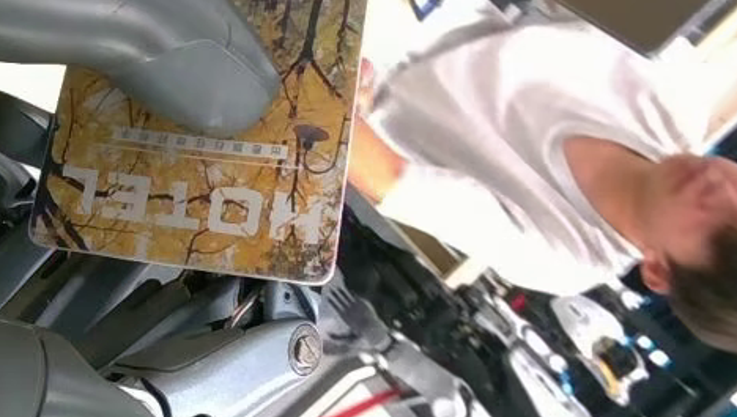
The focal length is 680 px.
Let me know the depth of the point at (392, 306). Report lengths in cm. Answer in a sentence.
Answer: Along the camera's viewing axis, the point at (392, 306) is 204.9 cm out.
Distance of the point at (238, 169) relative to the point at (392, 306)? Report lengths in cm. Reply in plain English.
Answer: Straight-line distance, the point at (392, 306) to the point at (238, 169): 195.4 cm.
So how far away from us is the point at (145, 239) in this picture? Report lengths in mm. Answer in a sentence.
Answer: The distance between the lens and the point at (145, 239) is 117 mm.
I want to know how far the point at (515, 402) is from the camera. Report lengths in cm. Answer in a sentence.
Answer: The distance from the camera to the point at (515, 402) is 195.5 cm.
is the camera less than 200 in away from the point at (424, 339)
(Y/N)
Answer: Y
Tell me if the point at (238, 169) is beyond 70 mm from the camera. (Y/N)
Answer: Y
